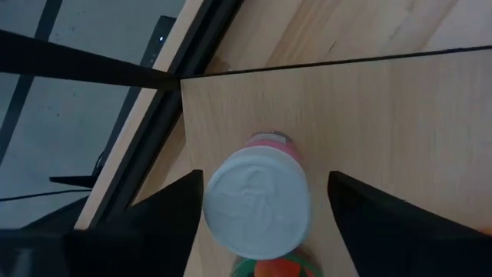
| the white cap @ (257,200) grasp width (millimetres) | 36 |
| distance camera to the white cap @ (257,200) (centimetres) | 8.2 |
